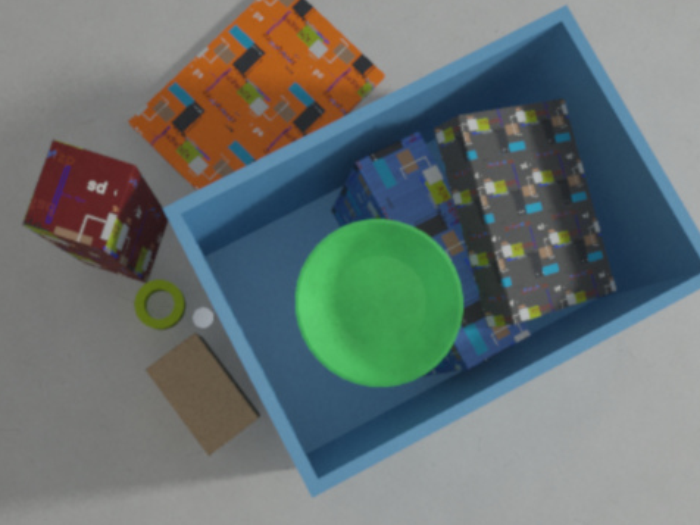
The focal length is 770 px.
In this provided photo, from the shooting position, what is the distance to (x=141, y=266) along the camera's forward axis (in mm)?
774

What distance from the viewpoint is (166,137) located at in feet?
2.76

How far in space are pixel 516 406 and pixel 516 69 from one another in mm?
349

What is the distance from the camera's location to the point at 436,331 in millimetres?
664

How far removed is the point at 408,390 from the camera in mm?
832

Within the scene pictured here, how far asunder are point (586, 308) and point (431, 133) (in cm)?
24.5

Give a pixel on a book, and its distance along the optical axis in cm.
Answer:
[524, 211], 67.5 cm

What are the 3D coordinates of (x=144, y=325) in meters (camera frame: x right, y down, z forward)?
(-0.222, 0.068, 0.818)

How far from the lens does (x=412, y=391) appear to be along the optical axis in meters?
0.83

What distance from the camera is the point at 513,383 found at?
2.049ft

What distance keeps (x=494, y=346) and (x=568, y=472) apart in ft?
0.81

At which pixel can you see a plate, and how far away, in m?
[378,303], 0.680 m

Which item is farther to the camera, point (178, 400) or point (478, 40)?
point (478, 40)

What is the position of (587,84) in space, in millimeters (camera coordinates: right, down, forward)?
(202, -151, 687)

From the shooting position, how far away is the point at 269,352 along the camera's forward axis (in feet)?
2.70

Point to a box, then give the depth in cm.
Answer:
(97,211), 62.4 cm

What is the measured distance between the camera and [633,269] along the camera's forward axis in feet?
2.51

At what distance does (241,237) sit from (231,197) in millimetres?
184
